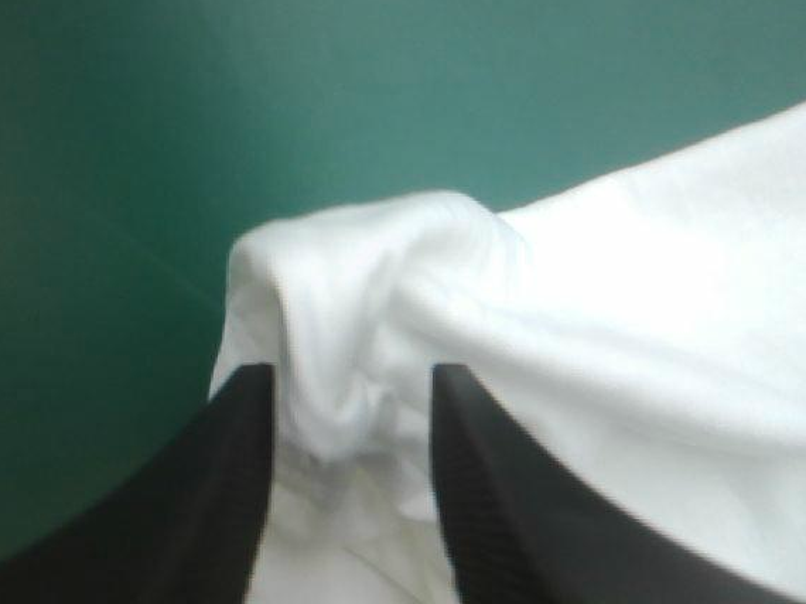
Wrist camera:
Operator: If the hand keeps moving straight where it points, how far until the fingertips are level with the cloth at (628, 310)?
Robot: Around 0.053 meters to go.
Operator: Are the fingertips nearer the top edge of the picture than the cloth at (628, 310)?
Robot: No.
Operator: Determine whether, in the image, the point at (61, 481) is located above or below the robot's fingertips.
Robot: In the image, the point at (61, 481) is below the robot's fingertips.
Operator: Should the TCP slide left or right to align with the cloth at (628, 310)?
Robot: From what I can see, right.
